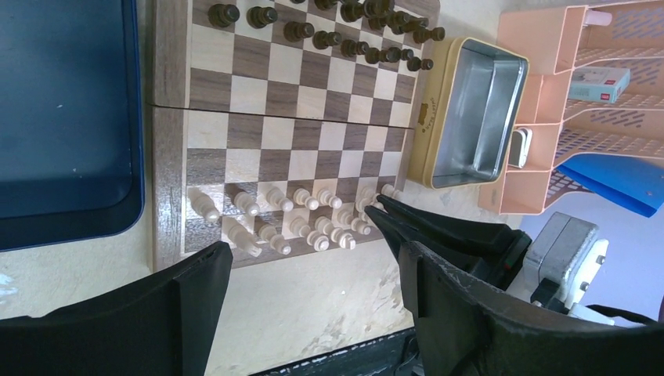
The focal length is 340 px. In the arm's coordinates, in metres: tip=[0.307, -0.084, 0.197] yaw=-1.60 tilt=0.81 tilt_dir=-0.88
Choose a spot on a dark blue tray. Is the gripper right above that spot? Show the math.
Dark blue tray: at (72, 197)
Where the gripper would land: (201, 170)
Error right in the picture ≈ -0.085 m
Error up in the picture ≈ -0.011 m
Picture right, in the arm's axes = (cos(yaw), sin(yaw)) = (cos(-1.60), sin(-1.60)) = (-0.029, -1.000)
Picture up, in the arm's axes = (-sin(yaw), cos(yaw)) = (1.000, -0.029)
Move = error right × picture right + error up × picture up = -0.085 × (-0.029, -1.000) + (-0.011) × (1.000, -0.029) = (-0.009, 0.085) m
Target = tip + move = (0.307, -0.084) + (-0.009, 0.085) = (0.298, 0.001) m
Length of the move = √((-0.009)² + 0.085²) = 0.085 m
Lined up (within 0.02 m)? 0.085 ≥ 0.02, so no
